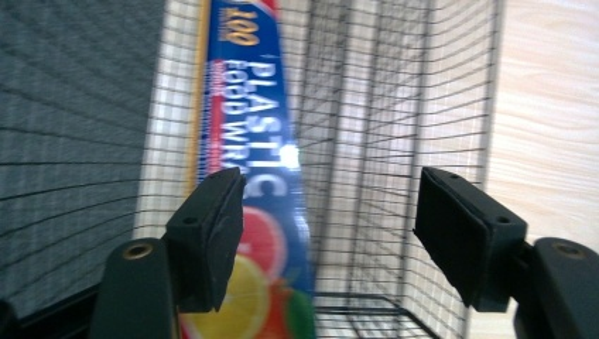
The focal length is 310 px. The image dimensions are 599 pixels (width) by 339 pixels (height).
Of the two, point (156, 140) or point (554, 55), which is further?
point (554, 55)

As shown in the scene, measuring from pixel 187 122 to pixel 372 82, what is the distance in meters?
0.19

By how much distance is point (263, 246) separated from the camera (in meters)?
0.12

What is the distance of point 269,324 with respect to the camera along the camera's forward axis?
0.378 ft

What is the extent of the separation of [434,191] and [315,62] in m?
0.26

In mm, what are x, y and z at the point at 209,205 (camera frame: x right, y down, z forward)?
(-21, 9, 72)

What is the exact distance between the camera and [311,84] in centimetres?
31.4

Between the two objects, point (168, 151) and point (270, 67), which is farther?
point (168, 151)

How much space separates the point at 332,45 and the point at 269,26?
0.483 ft

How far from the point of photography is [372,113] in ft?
1.07

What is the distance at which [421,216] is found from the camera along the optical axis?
95 millimetres

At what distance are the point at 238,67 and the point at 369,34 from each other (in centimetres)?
21.2

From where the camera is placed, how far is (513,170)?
1.190ft

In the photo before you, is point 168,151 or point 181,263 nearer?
point 181,263

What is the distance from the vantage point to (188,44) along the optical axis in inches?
11.50

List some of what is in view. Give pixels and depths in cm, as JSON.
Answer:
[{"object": "box", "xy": [254, 141], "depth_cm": 14.2}]

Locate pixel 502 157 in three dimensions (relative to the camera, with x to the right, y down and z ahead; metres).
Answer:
(0.242, -0.013, 0.359)

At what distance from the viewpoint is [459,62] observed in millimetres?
345
